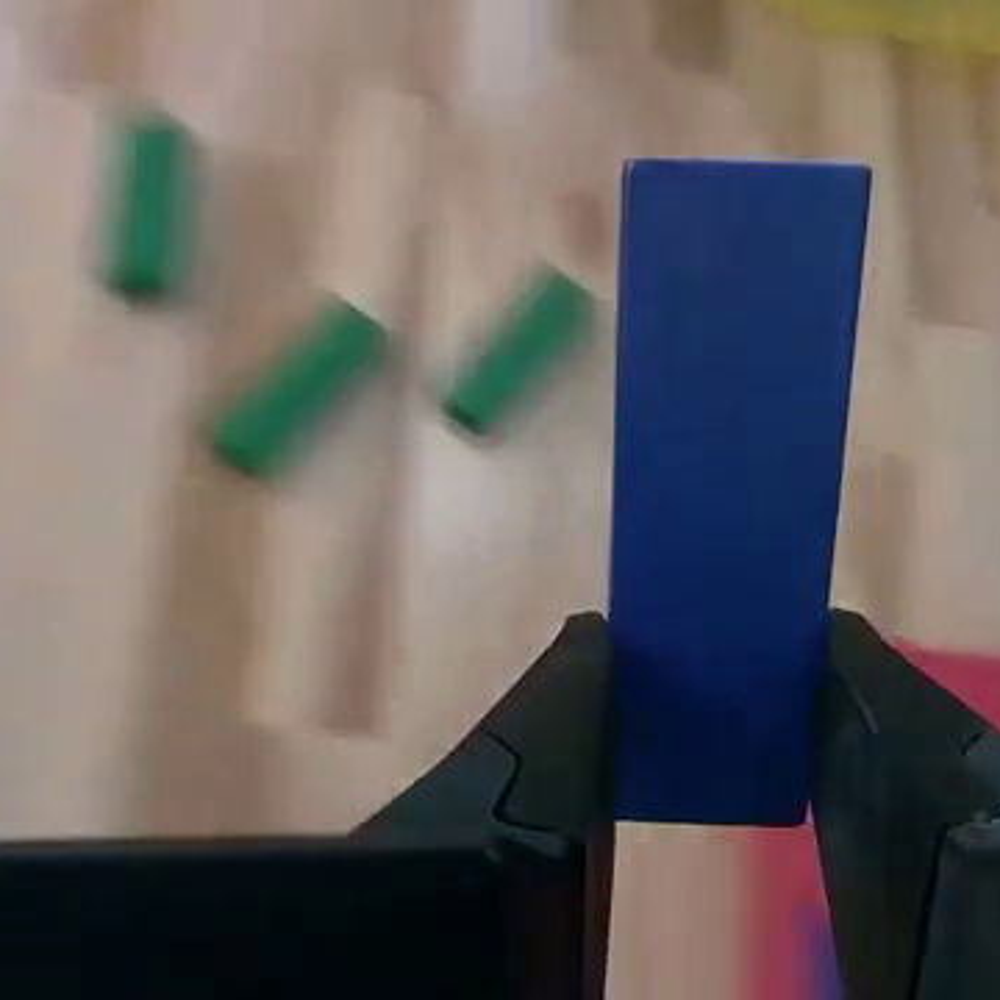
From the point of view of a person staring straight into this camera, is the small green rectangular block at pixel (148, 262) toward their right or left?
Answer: right
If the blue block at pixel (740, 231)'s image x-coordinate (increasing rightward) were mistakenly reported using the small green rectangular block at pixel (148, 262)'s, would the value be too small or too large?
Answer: too small
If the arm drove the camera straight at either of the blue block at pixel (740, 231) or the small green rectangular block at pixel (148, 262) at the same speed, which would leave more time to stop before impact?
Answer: the small green rectangular block
